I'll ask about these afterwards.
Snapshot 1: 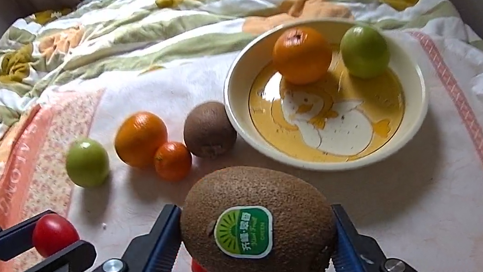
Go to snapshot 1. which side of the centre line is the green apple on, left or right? left
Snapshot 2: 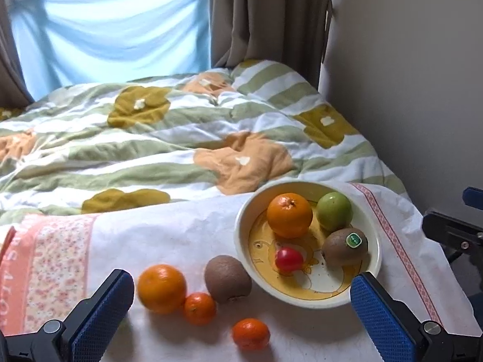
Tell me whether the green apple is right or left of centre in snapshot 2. right
